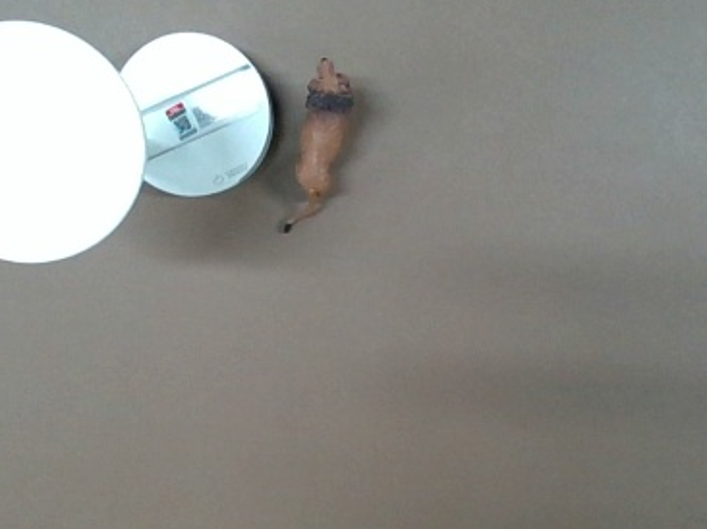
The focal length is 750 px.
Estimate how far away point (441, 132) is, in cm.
57.9
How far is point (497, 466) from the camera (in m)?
0.631
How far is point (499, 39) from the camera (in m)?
0.565
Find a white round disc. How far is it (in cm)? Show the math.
Position in the image: (22, 138)
Opposite edges: (23, 22), (23, 261)
Size in the image = 261 − 22 = 239 px
True size ≈ 11.6 cm
Distance = focal length × true size ÷ size in the image = 750 × 11.6 ÷ 239 = 36.4 cm
